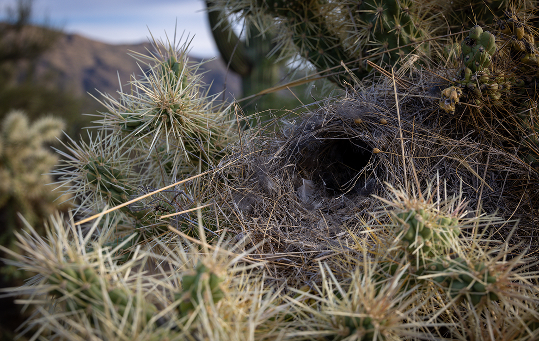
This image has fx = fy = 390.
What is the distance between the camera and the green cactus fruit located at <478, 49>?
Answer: 36.2 centimetres
